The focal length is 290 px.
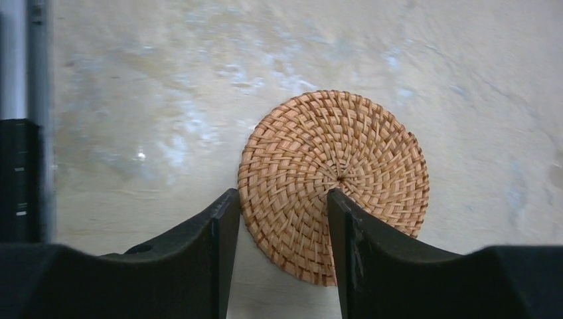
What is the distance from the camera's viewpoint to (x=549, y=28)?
0.202 metres

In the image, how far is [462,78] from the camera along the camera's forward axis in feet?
0.609

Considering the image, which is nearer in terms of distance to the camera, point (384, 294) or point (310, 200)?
point (384, 294)

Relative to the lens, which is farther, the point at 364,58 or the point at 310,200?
the point at 364,58

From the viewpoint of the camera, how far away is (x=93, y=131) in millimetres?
151

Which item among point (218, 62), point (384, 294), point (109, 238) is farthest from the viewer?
point (218, 62)

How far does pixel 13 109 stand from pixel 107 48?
0.182 feet

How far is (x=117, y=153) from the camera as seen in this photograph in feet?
0.495

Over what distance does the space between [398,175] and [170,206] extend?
0.122 metres

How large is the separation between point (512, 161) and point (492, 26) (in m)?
0.095

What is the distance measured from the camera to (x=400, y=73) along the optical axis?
18.0 cm

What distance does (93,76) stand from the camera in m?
0.157

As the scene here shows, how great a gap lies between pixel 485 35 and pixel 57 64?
0.265 metres

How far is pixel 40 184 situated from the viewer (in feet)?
0.473

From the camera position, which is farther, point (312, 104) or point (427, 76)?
point (427, 76)

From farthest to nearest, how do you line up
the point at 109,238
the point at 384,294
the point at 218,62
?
the point at 218,62 → the point at 109,238 → the point at 384,294

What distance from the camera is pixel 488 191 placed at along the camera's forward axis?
0.174 m

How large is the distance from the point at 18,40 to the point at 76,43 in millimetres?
28

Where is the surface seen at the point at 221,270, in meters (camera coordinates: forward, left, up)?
(0.097, 0.022, -0.035)

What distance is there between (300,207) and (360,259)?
7.3 centimetres

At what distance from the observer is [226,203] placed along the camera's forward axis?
0.383ft

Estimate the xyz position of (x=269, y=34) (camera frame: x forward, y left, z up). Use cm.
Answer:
(17.4, 1.1, 7.9)

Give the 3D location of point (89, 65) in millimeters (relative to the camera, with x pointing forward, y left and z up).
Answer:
(157, 109, 55)
